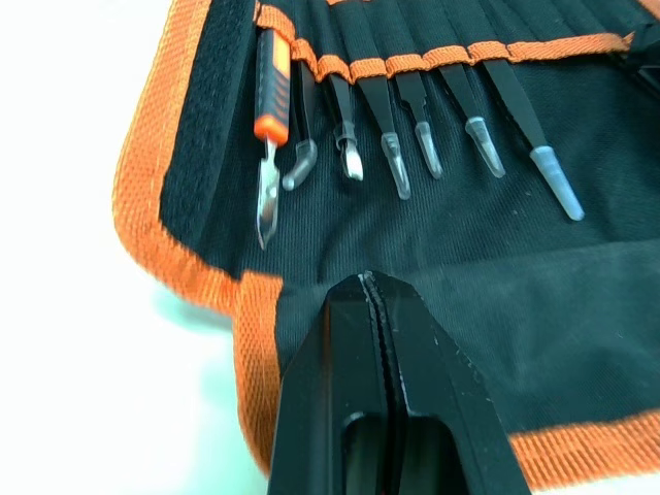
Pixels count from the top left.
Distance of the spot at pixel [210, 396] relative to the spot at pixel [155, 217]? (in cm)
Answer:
4.5 cm
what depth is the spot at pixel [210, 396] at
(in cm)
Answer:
9.8 cm
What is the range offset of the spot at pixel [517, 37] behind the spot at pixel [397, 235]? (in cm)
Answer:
3.2 cm
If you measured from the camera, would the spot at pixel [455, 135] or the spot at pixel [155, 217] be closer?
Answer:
The spot at pixel [155, 217]
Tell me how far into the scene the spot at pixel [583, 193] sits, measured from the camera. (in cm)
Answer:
11.9 cm
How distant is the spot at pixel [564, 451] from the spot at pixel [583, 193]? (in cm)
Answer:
7.3 cm
